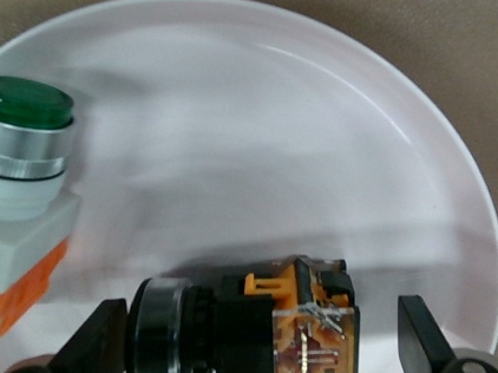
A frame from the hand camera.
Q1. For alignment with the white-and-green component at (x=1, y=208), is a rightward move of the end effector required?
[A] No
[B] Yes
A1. [A]

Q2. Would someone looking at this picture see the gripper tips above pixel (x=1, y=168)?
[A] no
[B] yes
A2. [A]

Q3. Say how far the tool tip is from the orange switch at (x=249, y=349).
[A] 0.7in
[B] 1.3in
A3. [B]

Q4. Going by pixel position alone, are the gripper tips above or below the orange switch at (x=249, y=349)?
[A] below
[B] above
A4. [B]

